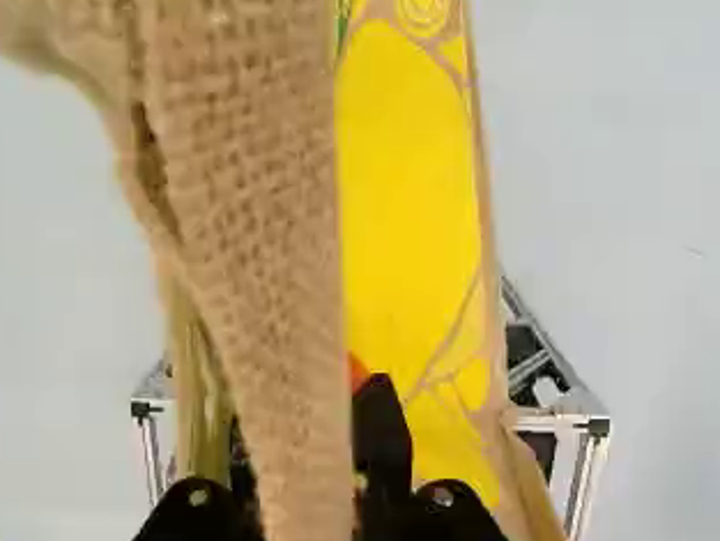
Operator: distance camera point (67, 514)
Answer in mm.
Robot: 1312 millimeters
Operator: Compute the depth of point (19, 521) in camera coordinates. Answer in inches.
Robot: 52.1 inches
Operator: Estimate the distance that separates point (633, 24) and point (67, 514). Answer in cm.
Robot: 160.2 centimeters
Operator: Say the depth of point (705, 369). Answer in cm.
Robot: 120.0 centimeters
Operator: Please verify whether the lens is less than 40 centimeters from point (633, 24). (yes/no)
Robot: no
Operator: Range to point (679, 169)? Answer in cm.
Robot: 106.0 centimeters
